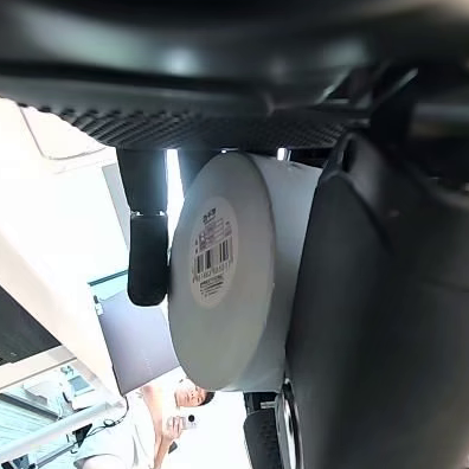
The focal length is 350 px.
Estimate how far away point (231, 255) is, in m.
0.085
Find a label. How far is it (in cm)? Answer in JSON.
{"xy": [213, 254], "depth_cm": 9.2}
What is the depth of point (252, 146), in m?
0.088
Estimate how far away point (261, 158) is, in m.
0.085
